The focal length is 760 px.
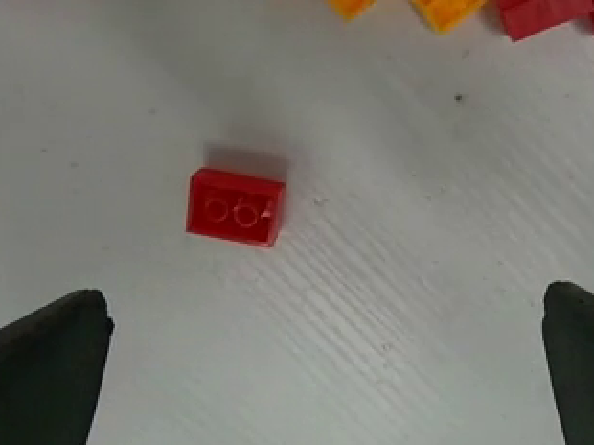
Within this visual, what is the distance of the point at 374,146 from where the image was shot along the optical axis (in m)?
0.197

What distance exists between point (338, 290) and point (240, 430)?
5.7cm

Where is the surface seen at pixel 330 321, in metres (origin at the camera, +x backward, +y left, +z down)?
(-0.217, -0.010, 0.028)

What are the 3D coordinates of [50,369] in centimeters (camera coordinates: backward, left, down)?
(-12.4, 3.9, 2.3)

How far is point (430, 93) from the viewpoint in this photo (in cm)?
19.0

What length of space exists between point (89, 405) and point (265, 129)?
8.7 centimetres

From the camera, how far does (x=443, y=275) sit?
206 mm

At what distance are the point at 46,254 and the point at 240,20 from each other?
90 mm

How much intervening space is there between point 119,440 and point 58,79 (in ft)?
0.371

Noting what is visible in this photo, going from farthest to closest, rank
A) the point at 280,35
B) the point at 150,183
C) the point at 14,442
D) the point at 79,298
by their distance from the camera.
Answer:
1. the point at 150,183
2. the point at 280,35
3. the point at 79,298
4. the point at 14,442

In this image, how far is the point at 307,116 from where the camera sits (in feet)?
0.650

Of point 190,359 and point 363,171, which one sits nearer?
point 363,171

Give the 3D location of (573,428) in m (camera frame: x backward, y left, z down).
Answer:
(-0.128, -0.048, 0.035)

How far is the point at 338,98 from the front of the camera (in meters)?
0.195

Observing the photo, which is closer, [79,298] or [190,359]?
[79,298]

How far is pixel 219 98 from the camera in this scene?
0.658 ft

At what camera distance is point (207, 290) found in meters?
0.220

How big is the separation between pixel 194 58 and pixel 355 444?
122 millimetres

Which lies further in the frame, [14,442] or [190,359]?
[190,359]

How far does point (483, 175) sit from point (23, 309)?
141mm

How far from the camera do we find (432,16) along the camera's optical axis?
6.96 inches

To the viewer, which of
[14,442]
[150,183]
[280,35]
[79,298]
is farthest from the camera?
[150,183]

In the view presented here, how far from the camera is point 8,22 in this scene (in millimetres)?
204
